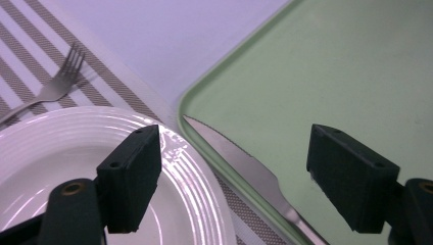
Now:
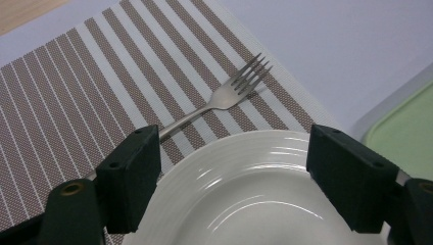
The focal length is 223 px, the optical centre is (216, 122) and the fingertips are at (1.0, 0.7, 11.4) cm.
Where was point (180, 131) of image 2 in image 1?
[6, 127]
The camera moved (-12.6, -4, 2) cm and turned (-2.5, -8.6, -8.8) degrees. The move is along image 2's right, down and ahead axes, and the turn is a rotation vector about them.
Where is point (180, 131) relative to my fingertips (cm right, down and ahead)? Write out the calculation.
Match in image 1: (6, 127)
Lens distortion: small
With the camera's turn undone = (6, 127) rotated by (2.5, 8.6, 8.8) degrees = (63, 91)
Disparity in x = 63 - 180 = -117 px
Pixels from centre = 63 - 216 = -153 px
Depth = (focal length × move right - pixels from centre × move ahead) / disparity = (223 × (-12.6) - (-153) × 2) / (-117) = (-2809.8 - (-306)) / (-117) = -2503.8 / (-117) = 21.4 cm
Right of the camera = (x - centre x) × depth / focal length = (180 - 216) × 21.4 / 223 = -3.5 cm
Down from the camera = (y - centre y) × depth / focal length = (131 - 122) × 21.4 / 223 = 0.9 cm
Offset = (right, down, depth) - fingertips = (-3.5, 0.9, 21.4) - (1.0, 0.7, 11.4) = (-4.5, 0.2, 10.0) cm
Between the fingers? no
